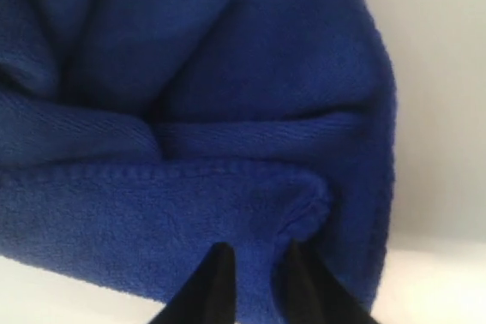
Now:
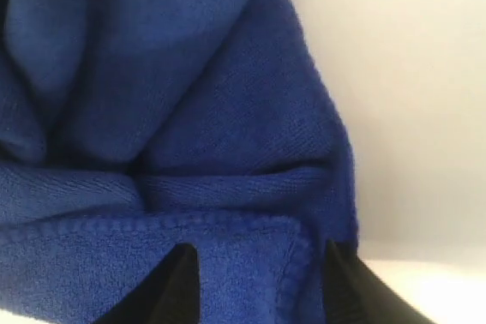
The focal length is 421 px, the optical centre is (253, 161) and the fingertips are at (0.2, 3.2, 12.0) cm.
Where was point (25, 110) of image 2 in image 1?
[36, 34]
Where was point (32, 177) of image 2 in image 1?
[43, 113]
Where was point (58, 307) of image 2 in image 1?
[69, 259]
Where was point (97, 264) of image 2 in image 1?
[111, 214]
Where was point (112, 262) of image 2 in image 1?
[128, 212]
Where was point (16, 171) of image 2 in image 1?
[27, 104]
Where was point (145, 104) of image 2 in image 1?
[165, 38]
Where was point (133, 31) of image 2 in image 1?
out of view
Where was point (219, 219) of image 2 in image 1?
[243, 169]
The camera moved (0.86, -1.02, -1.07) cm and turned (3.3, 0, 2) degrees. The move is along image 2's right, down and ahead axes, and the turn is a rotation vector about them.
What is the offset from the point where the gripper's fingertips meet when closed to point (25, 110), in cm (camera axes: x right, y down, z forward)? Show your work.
Match in image 1: (36, 34)
Lens distortion: small
With the camera's turn undone = (36, 34) rotated by (-3.3, 0, -2) degrees = (35, 68)
Disparity in y = 68 − 110 = -42 px
Pixels from centre = 68 − 161 = -93 px
Depth = (focal length × move down − pixels from centre × move ahead) ÷ disparity = (421 × (-1.02) − (-93) × (-1.07)) ÷ (-42) = (-429.42 − 99.51) ÷ (-42) = -528.93 ÷ (-42) = 12.6 cm
Right of the camera = (x − centre x) × depth ÷ focal length = (25 − 253) × 12.6 ÷ 421 = -6.8 cm
Down from the camera = (y − centre y) × depth ÷ focal length = (110 − 161) × 12.6 ÷ 421 = -1.5 cm
From the fingertips = (right, down, depth) − fingertips = (-6.8, -1.5, 12.6) − (0.2, 3.2, 12.0) = (-7.0, -4.7, 0.6) cm
If I closed now, would that point be between the fingertips? no
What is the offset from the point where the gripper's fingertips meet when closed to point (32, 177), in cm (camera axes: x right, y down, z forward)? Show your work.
Match in image 1: (43, 113)
Lens distortion: small
With the camera's turn undone = (43, 113) rotated by (-3.3, 0, -2) degrees = (43, 145)
Disparity in y = 145 − 177 = -32 px
Pixels from centre = 145 − 161 = -16 px
Depth = (focal length × move down − pixels from centre × move ahead) ÷ disparity = (421 × (-1.02) − (-16) × (-1.07)) ÷ (-32) = (-429.42 − 17.12) ÷ (-32) = -446.54 ÷ (-32) = 14.0 cm
Right of the camera = (x − centre x) × depth ÷ focal length = (32 − 253) × 14.0 ÷ 421 = -7.3 cm
Down from the camera = (y − centre y) × depth ÷ focal length = (177 − 161) × 14.0 ÷ 421 = 0.5 cm
From the fingertips = (right, down, depth) − fingertips = (-7.3, 0.5, 14.0) − (0.2, 3.2, 12.0) = (-7.5, -2.7, 2.0) cm
If I closed now, would that point be between the fingertips? no
